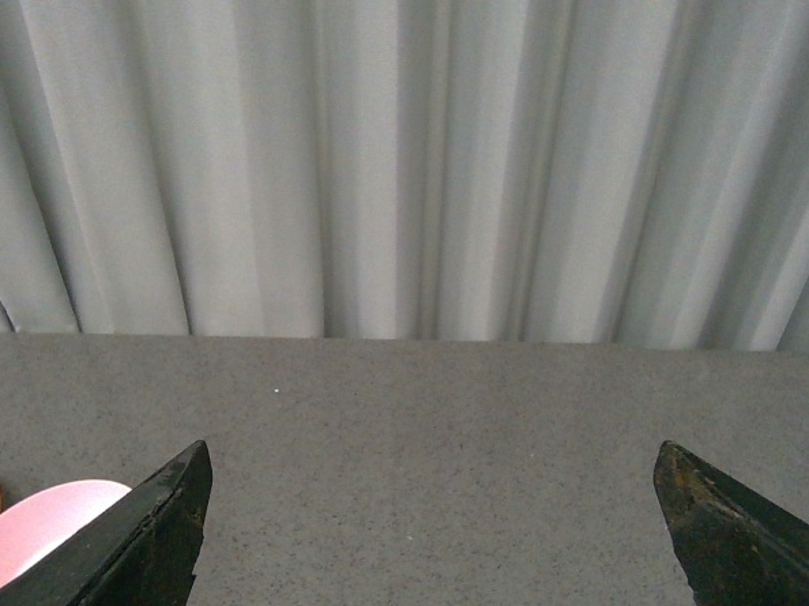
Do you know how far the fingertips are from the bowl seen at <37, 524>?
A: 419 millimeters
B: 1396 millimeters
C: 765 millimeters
A
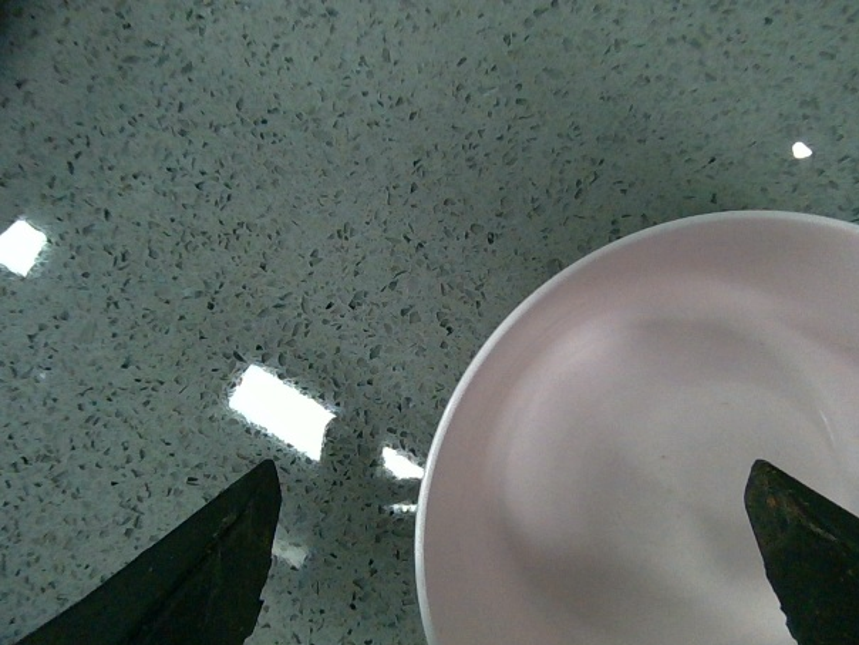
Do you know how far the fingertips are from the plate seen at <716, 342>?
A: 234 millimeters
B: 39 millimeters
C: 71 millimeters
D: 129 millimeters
C
